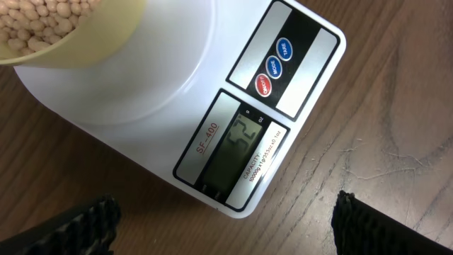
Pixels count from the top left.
[request] Across and up/down, how far is the pale yellow bowl @ (x=98, y=38) from where the TCP is pointing?
A) right 6.5 centimeters / down 6.2 centimeters B) left 6.5 centimeters / up 6.2 centimeters C) left 6.5 centimeters / down 6.2 centimeters D) right 6.5 centimeters / up 6.2 centimeters
[reply] B)
[request] Given the gripper's current pointing direction, how far ahead of the fingertips is the pale yellow bowl @ (x=98, y=38)?
A) 1.2 centimeters B) 5.3 centimeters C) 11.0 centimeters D) 2.6 centimeters
[reply] B)
